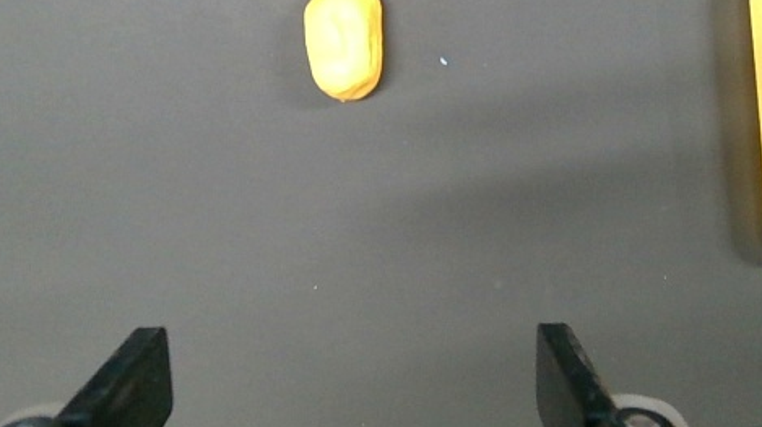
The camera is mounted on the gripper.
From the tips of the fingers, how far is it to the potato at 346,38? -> My estimate: 12.5 in.
